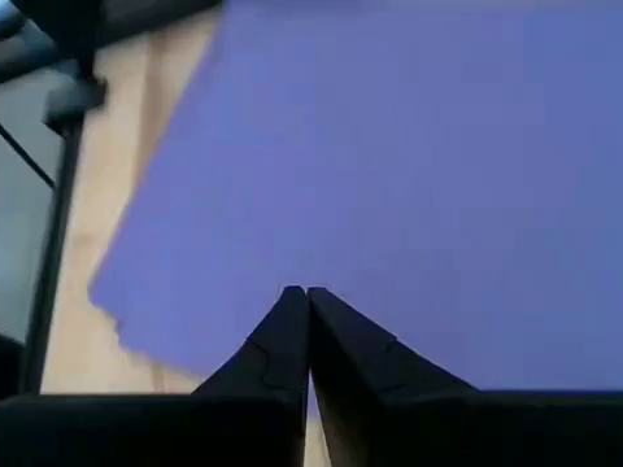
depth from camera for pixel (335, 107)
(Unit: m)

0.25 m

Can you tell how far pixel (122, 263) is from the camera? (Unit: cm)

25 cm

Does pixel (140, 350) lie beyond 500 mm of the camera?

no

